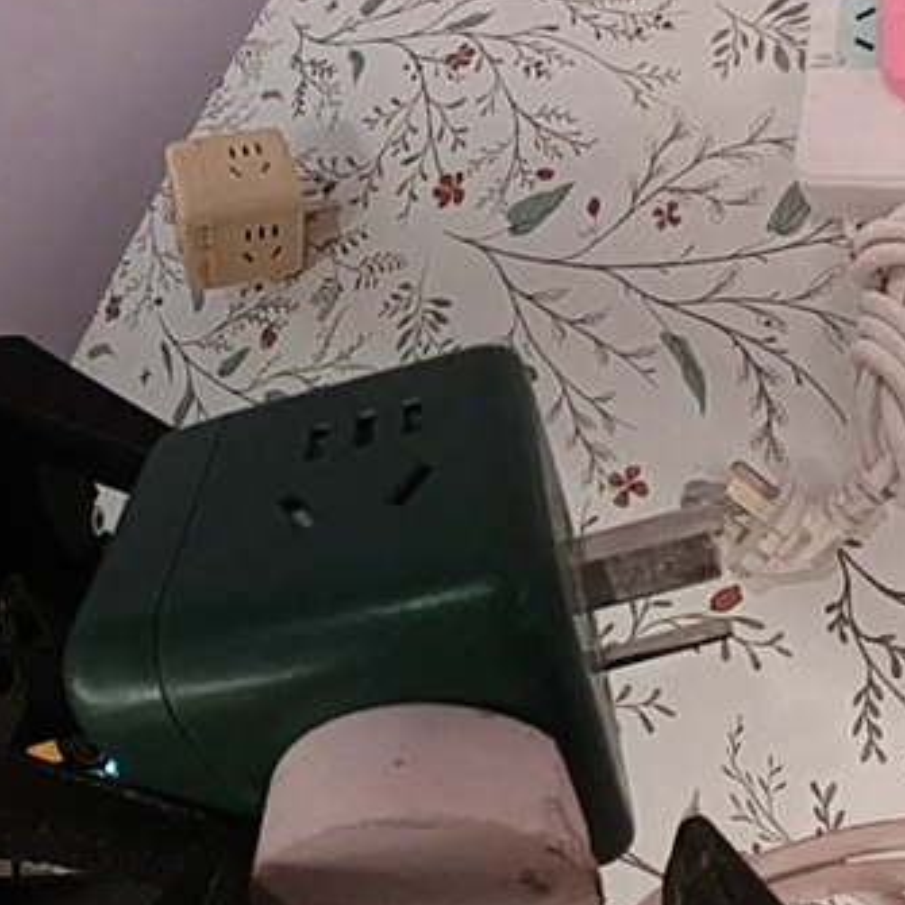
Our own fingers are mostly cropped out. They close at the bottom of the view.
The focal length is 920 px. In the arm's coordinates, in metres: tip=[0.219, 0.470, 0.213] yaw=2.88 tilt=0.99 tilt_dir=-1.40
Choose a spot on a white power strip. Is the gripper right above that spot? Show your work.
White power strip: pixel (879, 152)
Going straight down, the gripper lands at: (457, 868)
Offset right in the image ~ 0.060 m
Offset up in the image ~ 0.184 m
Image right, in the arm's axes = (cos(yaw), sin(yaw)) = (cos(2.88), sin(2.88)) = (-0.966, 0.259)
Image up, in the arm's axes = (-sin(yaw), cos(yaw)) = (-0.259, -0.966)
Move = offset right * image right + offset up * image up = 0.060 * (-0.966, 0.259) + 0.184 * (-0.259, -0.966) = (-0.106, -0.162) m
Target = tip + move = (0.219, 0.470) + (-0.106, -0.162) = (0.113, 0.308) m
Length of the move = sqrt((-0.106)**2 + (-0.162)**2) = 0.194 m
Lined up (within 0.02 m)? 0.194 >= 0.02, so no
